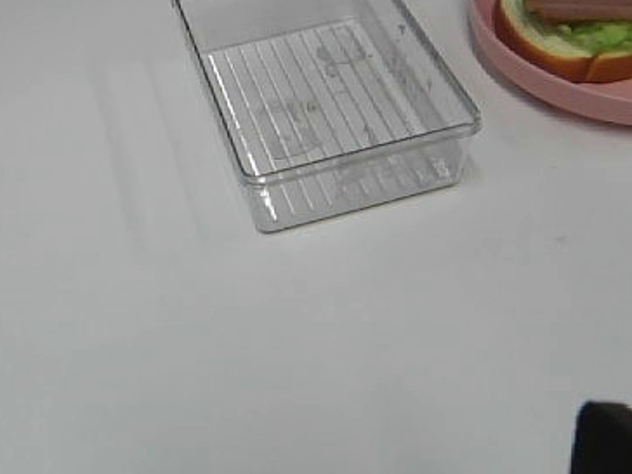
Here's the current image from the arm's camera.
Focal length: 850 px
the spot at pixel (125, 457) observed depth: 38.6 cm
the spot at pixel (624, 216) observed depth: 47.8 cm
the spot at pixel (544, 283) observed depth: 44.8 cm
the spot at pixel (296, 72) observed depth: 56.8 cm
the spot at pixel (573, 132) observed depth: 52.3 cm
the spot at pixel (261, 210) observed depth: 46.6 cm
